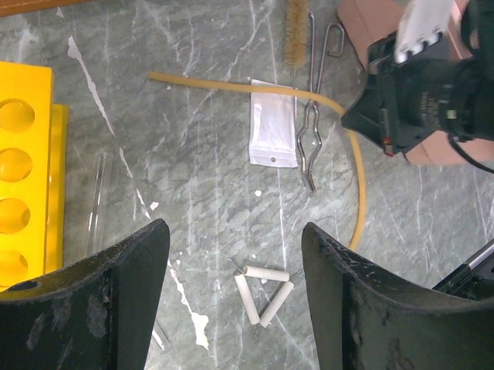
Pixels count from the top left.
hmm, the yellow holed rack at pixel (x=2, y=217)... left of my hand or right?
Left
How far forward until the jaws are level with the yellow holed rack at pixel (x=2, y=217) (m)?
Roughly 0.033 m
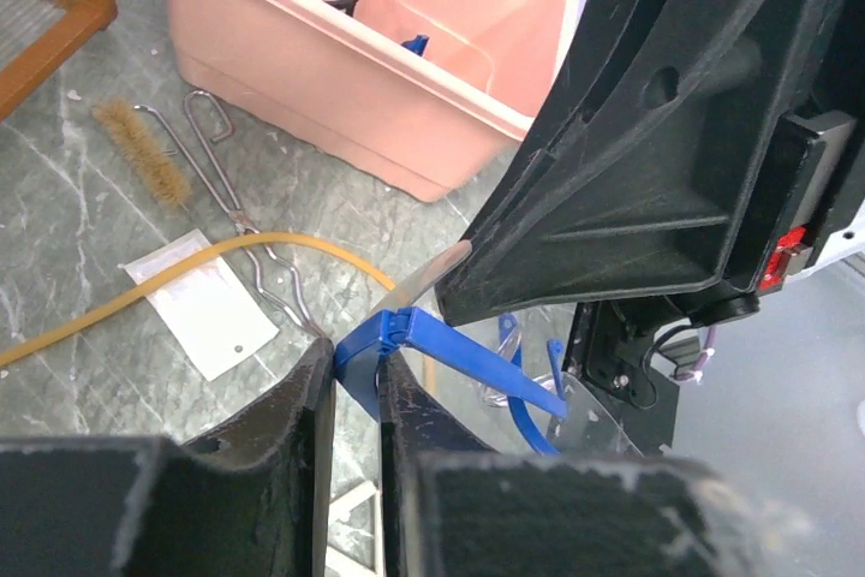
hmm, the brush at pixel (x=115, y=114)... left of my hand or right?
Left
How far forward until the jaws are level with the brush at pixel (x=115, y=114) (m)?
Roughly 0.260 m
